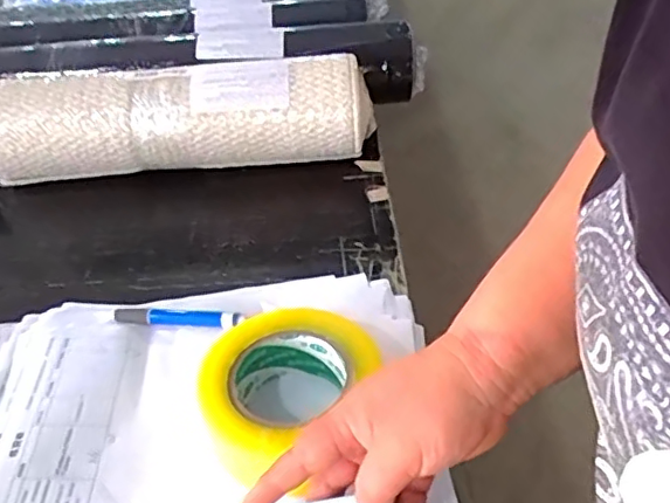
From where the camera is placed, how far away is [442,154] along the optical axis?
2.122 metres

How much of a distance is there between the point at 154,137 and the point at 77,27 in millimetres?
303

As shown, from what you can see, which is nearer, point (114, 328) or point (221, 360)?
point (221, 360)

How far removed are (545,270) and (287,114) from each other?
0.379 meters

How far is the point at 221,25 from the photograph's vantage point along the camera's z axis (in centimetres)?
82.9

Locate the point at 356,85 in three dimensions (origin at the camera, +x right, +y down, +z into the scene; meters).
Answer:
(0.022, -0.169, 0.681)

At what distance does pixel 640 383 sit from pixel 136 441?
35.6cm

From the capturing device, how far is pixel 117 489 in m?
0.435

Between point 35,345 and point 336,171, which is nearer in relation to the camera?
point 35,345

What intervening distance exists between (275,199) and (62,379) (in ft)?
0.925

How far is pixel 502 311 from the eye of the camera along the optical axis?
359mm

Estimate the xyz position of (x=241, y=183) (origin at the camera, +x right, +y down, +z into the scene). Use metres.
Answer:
(-0.102, -0.075, 0.726)

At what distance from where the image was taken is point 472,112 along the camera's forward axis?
2285 mm

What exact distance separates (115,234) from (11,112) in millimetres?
166

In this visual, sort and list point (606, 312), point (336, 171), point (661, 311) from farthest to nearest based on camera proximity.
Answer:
1. point (336, 171)
2. point (606, 312)
3. point (661, 311)

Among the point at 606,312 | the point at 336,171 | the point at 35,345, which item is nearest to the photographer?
the point at 606,312

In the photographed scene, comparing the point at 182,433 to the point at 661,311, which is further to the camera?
the point at 182,433

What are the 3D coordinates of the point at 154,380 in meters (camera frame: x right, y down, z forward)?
(-0.137, 0.098, 0.506)

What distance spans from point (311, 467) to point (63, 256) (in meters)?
0.375

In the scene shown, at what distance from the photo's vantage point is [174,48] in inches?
30.82

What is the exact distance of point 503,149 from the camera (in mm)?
2371

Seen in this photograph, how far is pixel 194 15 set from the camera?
87.2 centimetres

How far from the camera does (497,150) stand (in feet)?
7.708
